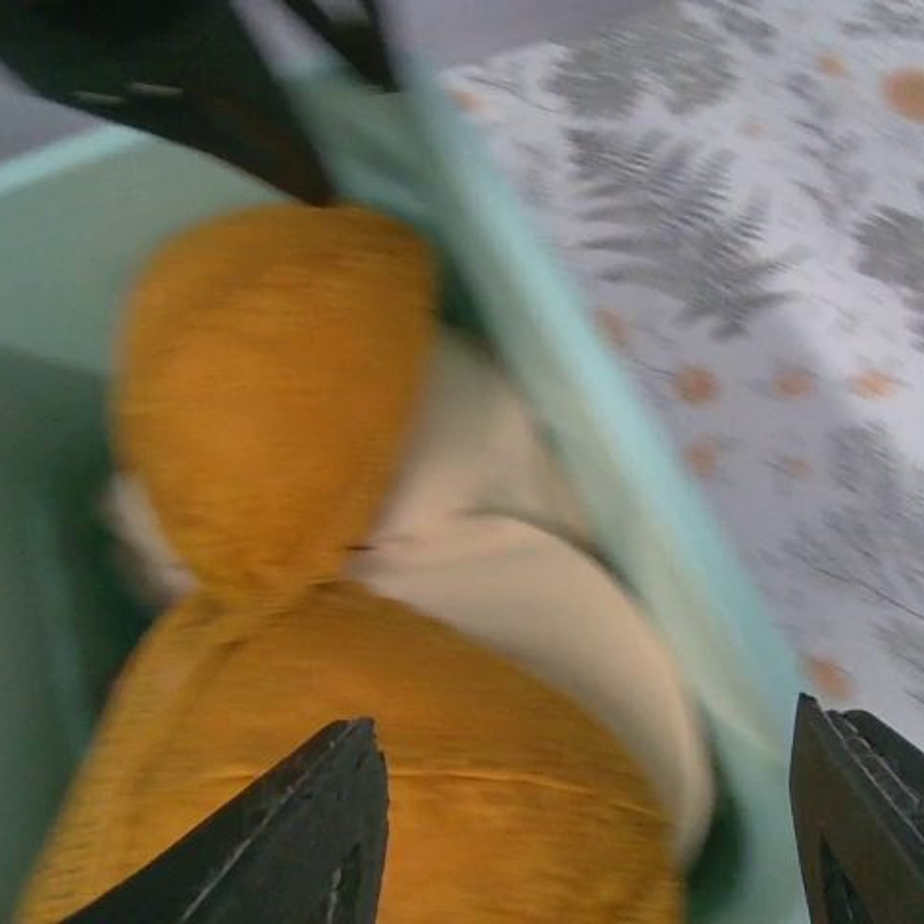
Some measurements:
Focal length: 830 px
Robot, how far forward along the gripper's axis is the bra at (289, 387) from your fingertips? Answer: around 0.15 m
Relative to the gripper, how far over to the left or right is the bra at (289, 387)? Answer: left by 0.09 m
